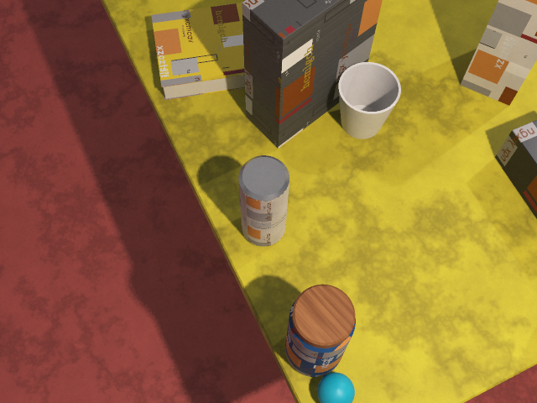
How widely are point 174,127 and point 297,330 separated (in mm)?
365

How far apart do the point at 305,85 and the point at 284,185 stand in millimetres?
151

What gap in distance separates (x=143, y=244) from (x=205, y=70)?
79.4 centimetres

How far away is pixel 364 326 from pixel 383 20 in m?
0.444

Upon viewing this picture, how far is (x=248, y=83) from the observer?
80.7 cm

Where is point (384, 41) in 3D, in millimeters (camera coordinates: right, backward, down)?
(162, -940, -223)

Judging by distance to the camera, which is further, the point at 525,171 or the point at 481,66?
the point at 481,66

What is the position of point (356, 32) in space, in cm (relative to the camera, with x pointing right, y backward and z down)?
(10.1, -77.4, -19.4)

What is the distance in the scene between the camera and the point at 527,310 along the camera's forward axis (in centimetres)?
77.5

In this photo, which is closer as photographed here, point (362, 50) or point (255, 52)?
point (255, 52)

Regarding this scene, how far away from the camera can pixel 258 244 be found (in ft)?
2.617

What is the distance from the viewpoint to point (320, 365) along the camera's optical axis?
681 millimetres

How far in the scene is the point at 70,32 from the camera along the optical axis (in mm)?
1860

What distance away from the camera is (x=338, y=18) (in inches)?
28.26

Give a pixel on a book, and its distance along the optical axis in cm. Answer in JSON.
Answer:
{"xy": [200, 50], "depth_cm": 89.2}

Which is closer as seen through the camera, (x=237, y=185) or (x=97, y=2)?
(x=237, y=185)

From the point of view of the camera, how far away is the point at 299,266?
2.610 feet

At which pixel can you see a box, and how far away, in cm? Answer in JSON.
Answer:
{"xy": [300, 58], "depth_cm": 72.4}

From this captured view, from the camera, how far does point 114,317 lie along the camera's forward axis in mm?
1516
